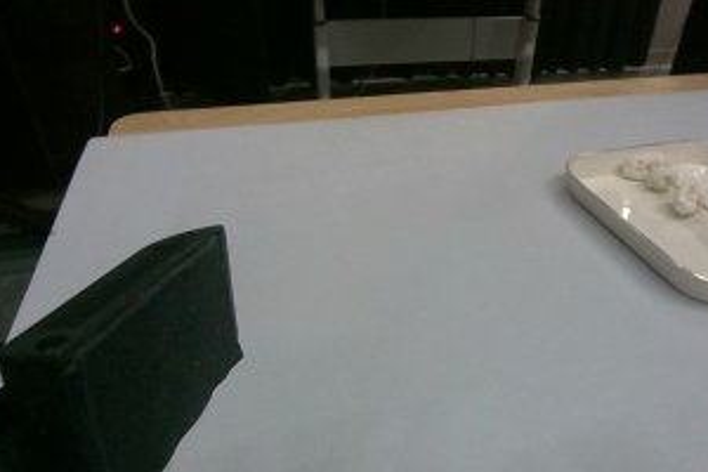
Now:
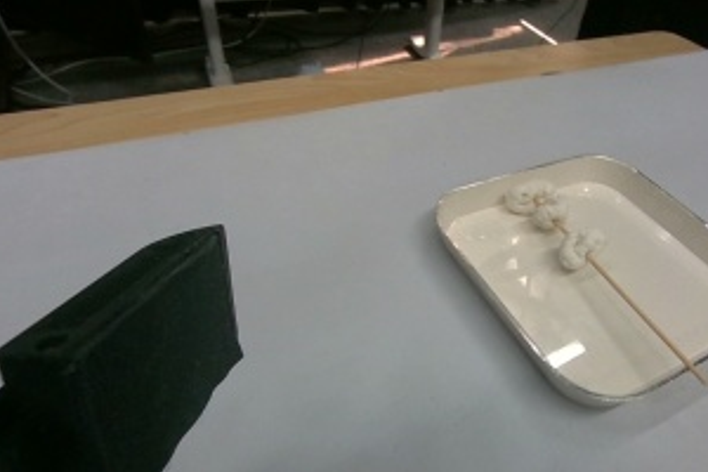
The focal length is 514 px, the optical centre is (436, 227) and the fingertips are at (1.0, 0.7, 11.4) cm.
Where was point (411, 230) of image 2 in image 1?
[540, 186]
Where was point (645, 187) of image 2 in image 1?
out of view
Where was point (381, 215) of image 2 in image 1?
[516, 176]
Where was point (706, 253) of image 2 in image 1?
out of view
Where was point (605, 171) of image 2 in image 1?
out of view
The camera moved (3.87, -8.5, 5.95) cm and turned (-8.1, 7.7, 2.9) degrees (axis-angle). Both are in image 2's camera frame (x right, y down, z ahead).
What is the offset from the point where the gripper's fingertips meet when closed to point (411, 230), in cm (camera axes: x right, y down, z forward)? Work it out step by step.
In image 1: (540, 186)
Lens distortion: small
Without the rotation = (540, 186) rotated by (8.1, -7.7, -2.9) degrees = (467, 109)
Shift in y = 109 - 230 = -121 px
Pixels from centre = 109 - 227 = -118 px
Depth = (focal length * move down - pixels from centre * move ahead) / shift = (514 * (-8.5) - (-118) * 5.95) / (-121) = (-4369 - (-702.1)) / (-121) = -3666.9 / (-121) = 30.3 cm
Right of the camera = (x - centre x) * depth / focal length = (411 - 436) * 30.3 / 514 = -1.5 cm
Down from the camera = (y - centre y) * depth / focal length = (230 - 227) * 30.3 / 514 = 0.2 cm
From the fingertips = (right, down, depth) - fingertips = (-1.5, 0.2, 30.3) - (1.0, 0.7, 11.4) = (-2.5, -0.5, 18.9) cm
Is that point where the fingertips would close? no
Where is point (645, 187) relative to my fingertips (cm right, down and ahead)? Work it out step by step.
In image 1: out of view, so can't triangulate
Estimated depth ≈ 33.1 cm
Right of the camera = (x - centre x) * depth / focal length = (645 - 436) * 33.1 / 514 = 13.5 cm
Down from the camera = (y - centre y) * depth / focal length = (187 - 227) * 33.1 / 514 = -2.6 cm
From the fingertips = (right, down, depth) - fingertips = (13.5, -2.6, 33.1) - (1.0, 0.7, 11.4) = (12.5, -3.3, 21.7) cm
Is that point where the fingertips would close? no
